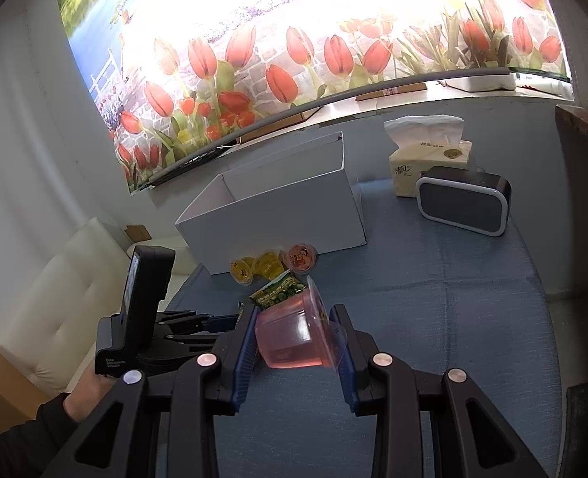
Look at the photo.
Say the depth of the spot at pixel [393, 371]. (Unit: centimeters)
6.7 cm

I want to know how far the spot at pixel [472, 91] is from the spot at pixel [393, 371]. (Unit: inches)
25.5 in

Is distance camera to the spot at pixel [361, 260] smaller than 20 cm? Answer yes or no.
No

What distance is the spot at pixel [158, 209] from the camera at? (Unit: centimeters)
100.2 cm

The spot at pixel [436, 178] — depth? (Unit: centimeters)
29.3 cm

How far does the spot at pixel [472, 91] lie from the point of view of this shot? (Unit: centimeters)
40.8 cm

